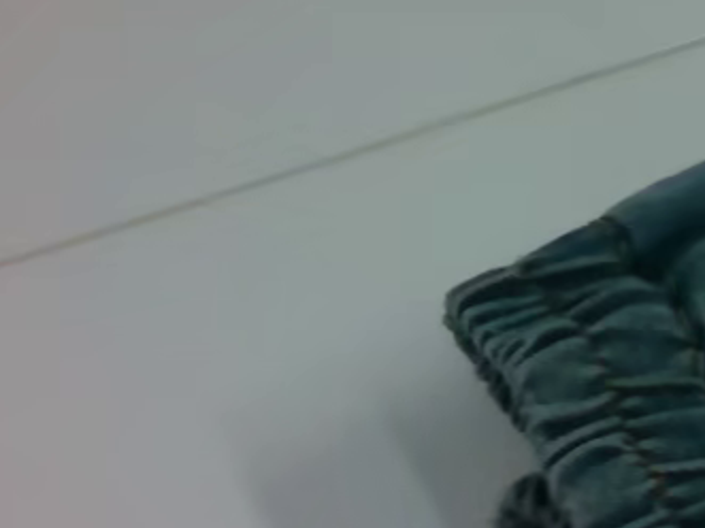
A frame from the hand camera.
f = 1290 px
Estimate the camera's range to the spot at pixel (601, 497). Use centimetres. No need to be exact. approximately 24 cm
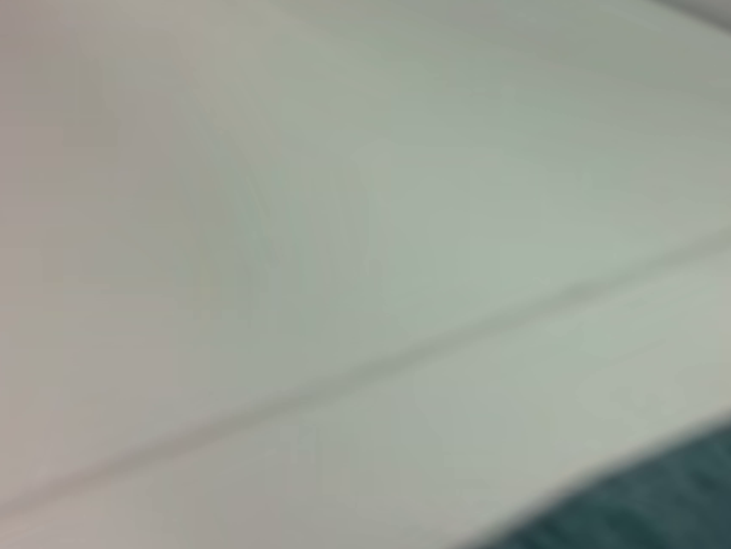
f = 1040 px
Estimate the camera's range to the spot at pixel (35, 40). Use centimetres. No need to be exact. approximately 75 cm
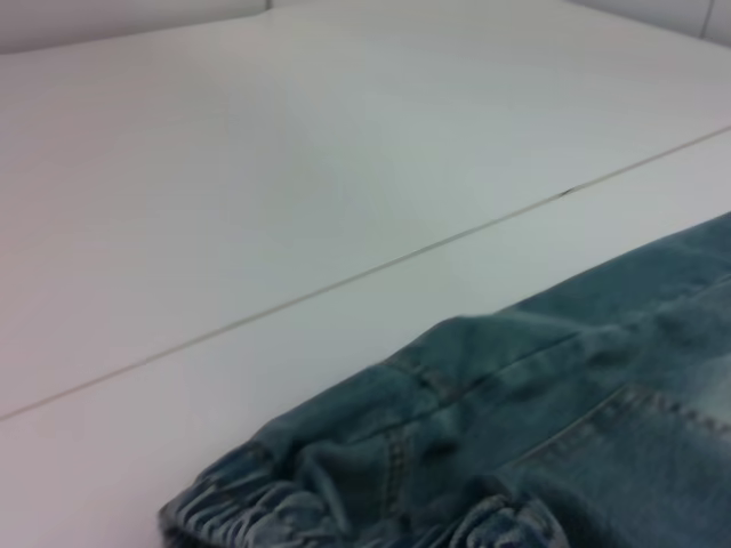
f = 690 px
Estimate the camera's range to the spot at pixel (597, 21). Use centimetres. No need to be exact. approximately 93 cm
